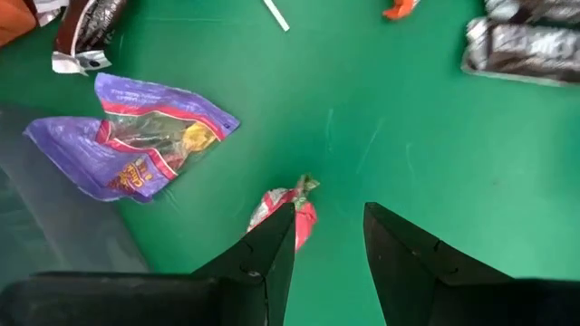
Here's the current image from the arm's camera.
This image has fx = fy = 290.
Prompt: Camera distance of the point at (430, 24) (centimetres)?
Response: 17.2 centimetres.

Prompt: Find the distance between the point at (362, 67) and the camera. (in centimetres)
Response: 17.3 centimetres.

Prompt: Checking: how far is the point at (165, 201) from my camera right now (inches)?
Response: 7.0 inches.

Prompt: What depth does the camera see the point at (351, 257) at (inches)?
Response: 7.4 inches.

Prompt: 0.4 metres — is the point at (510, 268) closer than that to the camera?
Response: Yes.

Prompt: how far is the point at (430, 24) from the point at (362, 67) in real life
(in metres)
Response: 0.047 metres.

